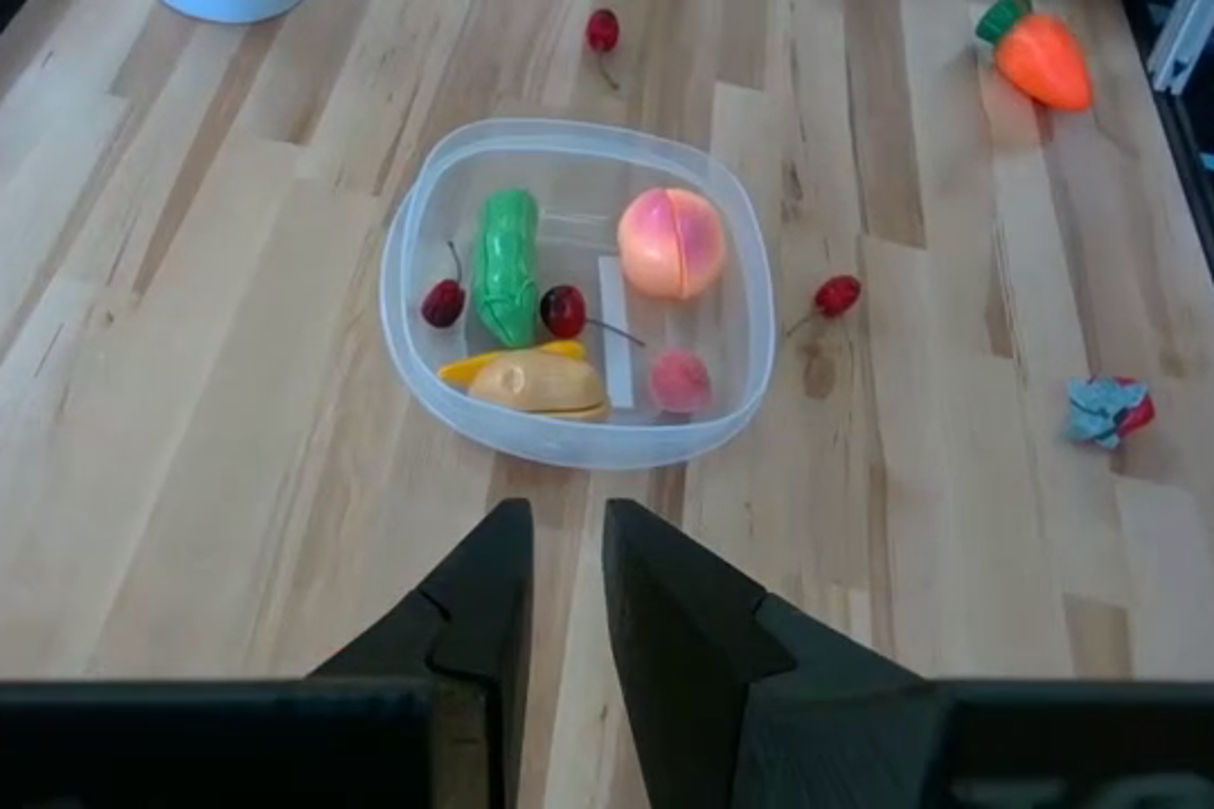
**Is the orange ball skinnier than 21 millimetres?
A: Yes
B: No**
B

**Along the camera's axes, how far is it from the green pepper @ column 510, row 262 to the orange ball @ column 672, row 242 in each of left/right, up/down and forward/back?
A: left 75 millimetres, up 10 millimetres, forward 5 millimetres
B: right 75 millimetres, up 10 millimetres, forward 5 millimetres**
B

